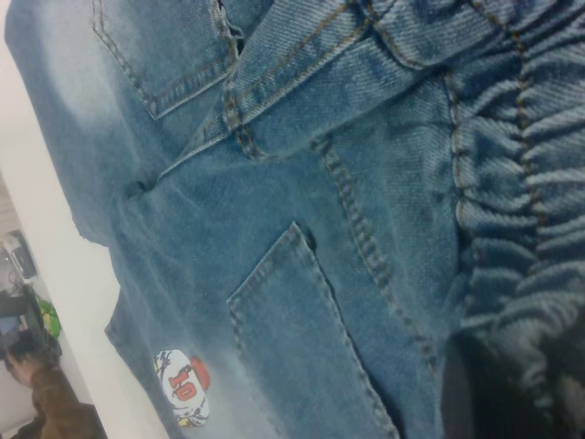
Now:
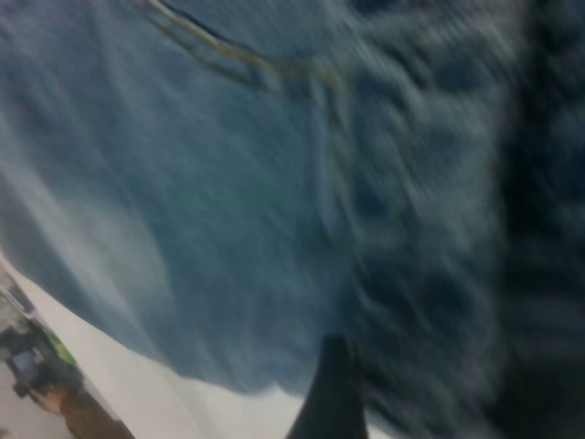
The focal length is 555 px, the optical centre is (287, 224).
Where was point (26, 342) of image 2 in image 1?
[16, 307]
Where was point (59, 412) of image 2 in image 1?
[29, 384]
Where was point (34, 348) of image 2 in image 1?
[21, 316]
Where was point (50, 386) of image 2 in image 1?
[27, 356]
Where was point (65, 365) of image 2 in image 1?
[47, 337]
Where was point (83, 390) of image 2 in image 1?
[58, 367]
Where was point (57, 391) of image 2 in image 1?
[32, 362]
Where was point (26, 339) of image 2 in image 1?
[15, 305]
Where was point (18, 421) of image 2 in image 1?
out of view
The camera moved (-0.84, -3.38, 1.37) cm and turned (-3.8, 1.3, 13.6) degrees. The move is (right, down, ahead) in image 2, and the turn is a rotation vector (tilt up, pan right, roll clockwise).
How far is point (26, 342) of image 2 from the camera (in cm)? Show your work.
In image 1: (16, 307)
Lens distortion: small
Corrected for the turn = (16, 307) rotated by (3.8, -1.3, -13.6) degrees = (26, 333)
Shift in y = 333 - 342 = -9 px, too small to triangulate
Depth by eye ≈ 221.0 cm
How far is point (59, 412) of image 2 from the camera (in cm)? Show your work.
In image 1: (29, 384)
Lens distortion: small
Corrected for the turn = (29, 384) rotated by (3.8, -1.3, -13.6) degrees = (59, 403)
Shift in y = 403 - 412 = -9 px, too small to triangulate
Depth by eye ≈ 204.3 cm
